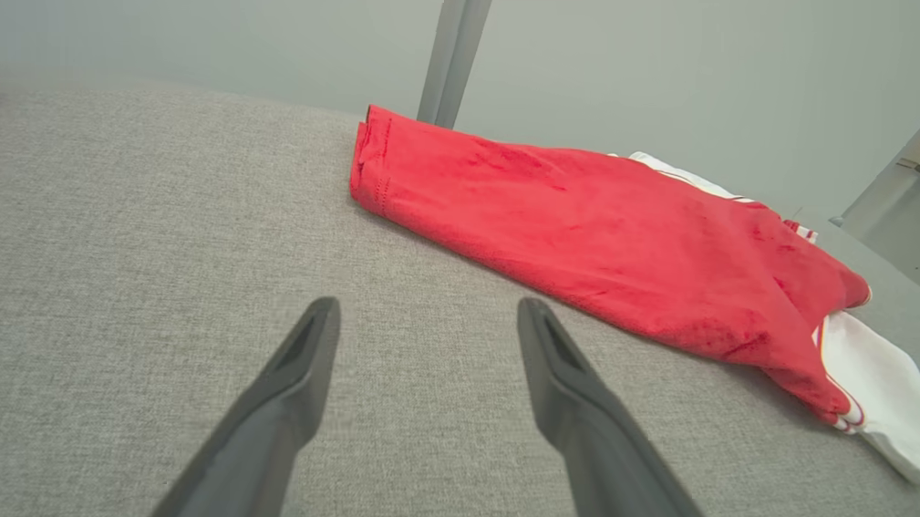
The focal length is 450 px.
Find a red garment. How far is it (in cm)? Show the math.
Position in the image: (684, 263)
Opposite edges: (367, 117), (819, 325)
Size in the image = √((819 − 367)² + (325 − 117)²) = 498 px
Actual size ≈ 31.7 cm
Distance from the camera = focal length × actual size ÷ size in the image = 450 × 31.7 ÷ 498 = 28.6 cm
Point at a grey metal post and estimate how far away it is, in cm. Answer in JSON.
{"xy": [453, 84], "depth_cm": 68.4}
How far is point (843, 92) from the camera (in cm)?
79.7
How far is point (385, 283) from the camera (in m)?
0.23
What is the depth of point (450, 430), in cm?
18.1
